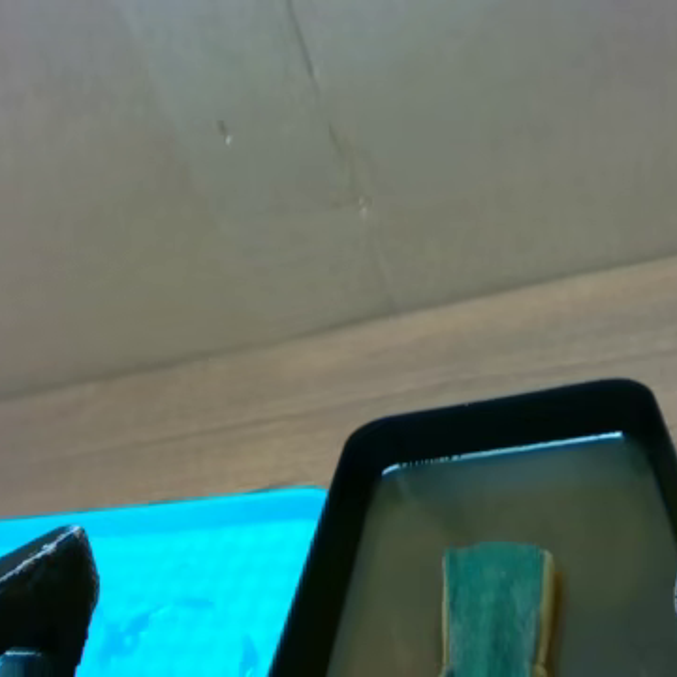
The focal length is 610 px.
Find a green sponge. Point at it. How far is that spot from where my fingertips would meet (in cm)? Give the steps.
Where the fingertips would meet: pixel (382, 560), depth ≈ 9.5 cm
Green sponge: pixel (499, 574), depth ≈ 27.3 cm
Ahead = object depth - fingertip depth = 27.3 - 9.5 = 17.8 cm
Right of the fingertips ≈ 5.2 cm
Down from the fingertips ≈ 7.2 cm
Distance = √(ahead² + right² + down²) = √(17.8² + 5.2² + 7.2²) = 19.9 cm
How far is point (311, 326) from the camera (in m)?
0.680
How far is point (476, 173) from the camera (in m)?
0.573
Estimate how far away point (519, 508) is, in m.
0.344
